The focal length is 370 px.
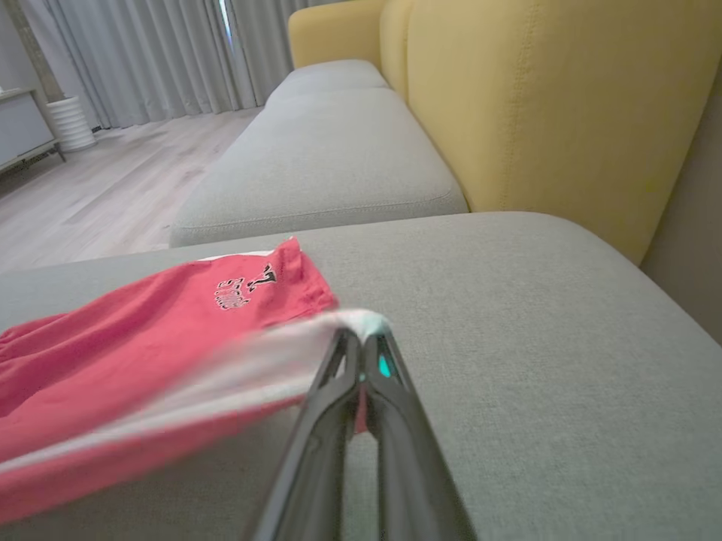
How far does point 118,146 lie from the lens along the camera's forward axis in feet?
9.510

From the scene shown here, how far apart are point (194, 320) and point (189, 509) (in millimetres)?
156

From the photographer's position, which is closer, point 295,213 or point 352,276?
point 352,276

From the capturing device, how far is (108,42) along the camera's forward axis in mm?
3266

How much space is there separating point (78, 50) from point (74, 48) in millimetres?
32

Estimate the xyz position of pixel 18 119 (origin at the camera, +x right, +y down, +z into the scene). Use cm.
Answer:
(-218.4, -97.2, 232.5)

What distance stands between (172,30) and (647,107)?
12.629ft

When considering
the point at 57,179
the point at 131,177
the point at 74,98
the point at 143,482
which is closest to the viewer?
the point at 143,482

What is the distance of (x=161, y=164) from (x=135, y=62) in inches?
70.64

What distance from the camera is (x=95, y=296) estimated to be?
0.406 meters

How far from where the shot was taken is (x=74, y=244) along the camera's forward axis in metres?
1.487

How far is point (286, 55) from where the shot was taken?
3.378m

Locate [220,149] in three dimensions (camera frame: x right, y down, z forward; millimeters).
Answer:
(-905, -776, 2437)

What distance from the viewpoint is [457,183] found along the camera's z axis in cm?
72.9

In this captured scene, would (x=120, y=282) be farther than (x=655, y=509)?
Yes

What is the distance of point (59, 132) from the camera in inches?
108.61

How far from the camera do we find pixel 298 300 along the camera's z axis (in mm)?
342

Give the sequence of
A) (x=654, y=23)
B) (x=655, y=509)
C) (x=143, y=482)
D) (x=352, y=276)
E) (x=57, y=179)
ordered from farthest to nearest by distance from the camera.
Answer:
(x=57, y=179) → (x=654, y=23) → (x=352, y=276) → (x=143, y=482) → (x=655, y=509)

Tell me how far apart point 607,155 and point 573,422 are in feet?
1.567

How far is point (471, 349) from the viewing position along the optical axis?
29.4cm

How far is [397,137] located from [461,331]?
691 mm

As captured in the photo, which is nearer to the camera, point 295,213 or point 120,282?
point 120,282

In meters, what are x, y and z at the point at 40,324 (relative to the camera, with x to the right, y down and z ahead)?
(-0.273, 0.046, 0.303)
